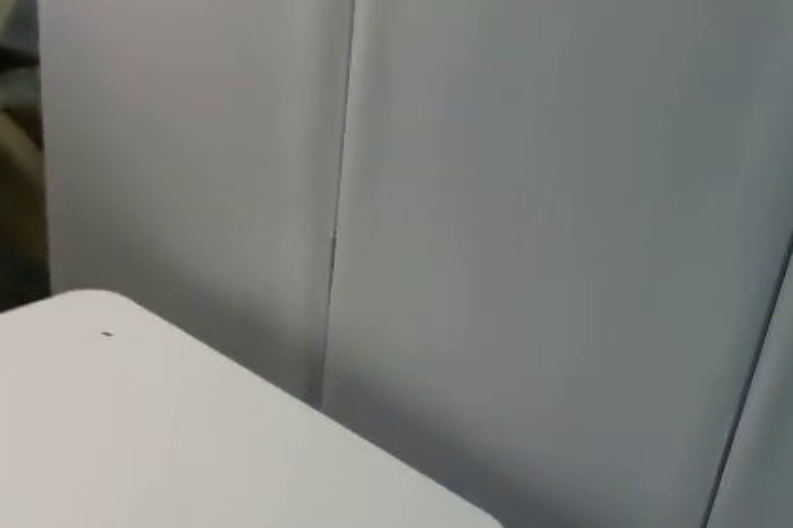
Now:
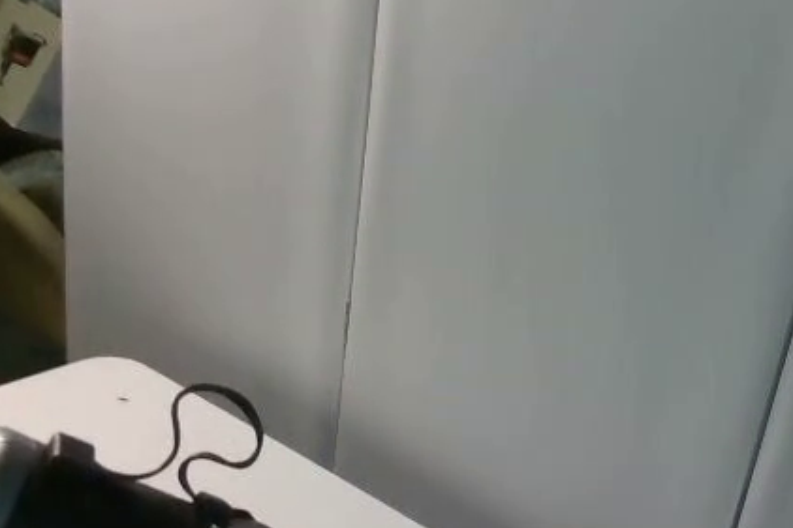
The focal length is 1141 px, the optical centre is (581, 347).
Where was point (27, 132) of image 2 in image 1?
[7, 47]
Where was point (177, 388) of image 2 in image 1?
[162, 323]
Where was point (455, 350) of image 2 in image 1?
[442, 293]
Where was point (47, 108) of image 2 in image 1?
[26, 22]
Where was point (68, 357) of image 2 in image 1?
[51, 284]
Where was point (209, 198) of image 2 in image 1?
[191, 131]
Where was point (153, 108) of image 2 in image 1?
[131, 36]
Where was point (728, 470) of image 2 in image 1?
[714, 421]
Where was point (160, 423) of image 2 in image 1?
[146, 361]
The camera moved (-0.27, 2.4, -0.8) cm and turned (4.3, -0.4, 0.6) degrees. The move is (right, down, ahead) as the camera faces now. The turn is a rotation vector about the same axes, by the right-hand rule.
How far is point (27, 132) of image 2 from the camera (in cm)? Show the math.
Match in image 1: (7, 47)
Lens distortion: small
Corrected for the turn = (7, 47) rotated by (-4.3, 0.4, -0.6) degrees = (24, 144)
Parallax in y = 144 - 132 = 12 px
Pixels from centre = 144 - 347 = -203 px
Depth = (focal length * move down - pixels from centre * move ahead) / parallax = (1141 * 2.4 - (-203) * (-0.8)) / 12 = (2738.4 - 162.4) / 12 = 2576 / 12 = 214.7 cm
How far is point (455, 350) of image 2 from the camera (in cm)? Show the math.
Match in image 1: (442, 293)
Lens distortion: small
Corrected for the turn = (442, 293) rotated by (-4.3, 0.4, -0.6) degrees = (450, 380)
Parallax in y = 380 - 350 = 30 px
Pixels from centre = 380 - 347 = 33 px
Depth = (focal length * move down - pixels from centre * move ahead) / parallax = (1141 * 2.4 - 33 * (-0.8)) / 30 = (2738.4 - (-26.4)) / 30 = 2764.8 / 30 = 92.2 cm
